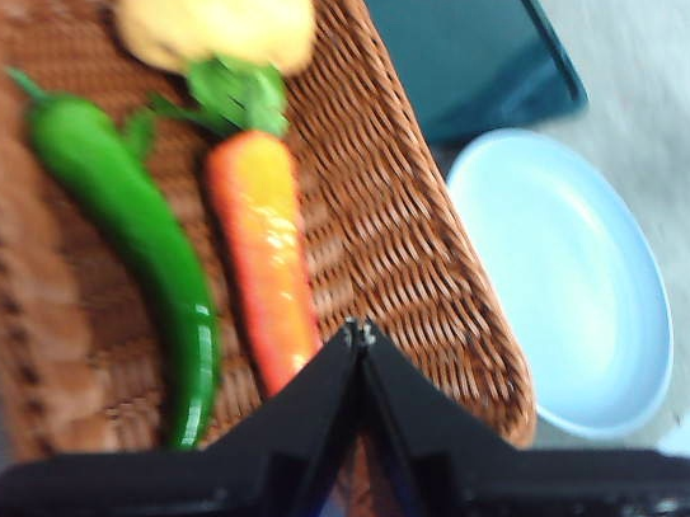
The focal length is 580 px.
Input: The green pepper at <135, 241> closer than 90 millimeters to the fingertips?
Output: no
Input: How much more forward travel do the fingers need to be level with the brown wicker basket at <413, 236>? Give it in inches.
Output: about 5.9 inches
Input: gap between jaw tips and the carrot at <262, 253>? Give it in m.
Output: about 0.123 meters
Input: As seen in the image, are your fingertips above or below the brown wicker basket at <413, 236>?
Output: below
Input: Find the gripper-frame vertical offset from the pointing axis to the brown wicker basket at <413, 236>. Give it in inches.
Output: 1.3 inches down
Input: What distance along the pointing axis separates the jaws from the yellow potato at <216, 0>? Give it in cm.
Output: about 15.3 centimeters
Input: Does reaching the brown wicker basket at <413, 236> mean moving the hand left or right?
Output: right
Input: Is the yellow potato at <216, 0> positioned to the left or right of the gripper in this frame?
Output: left
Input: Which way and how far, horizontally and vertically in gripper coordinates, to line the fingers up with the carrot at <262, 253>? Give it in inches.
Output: 1.6 inches left, then 1.1 inches down
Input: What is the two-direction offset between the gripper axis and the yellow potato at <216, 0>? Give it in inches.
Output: 2.4 inches left, then 2.9 inches up
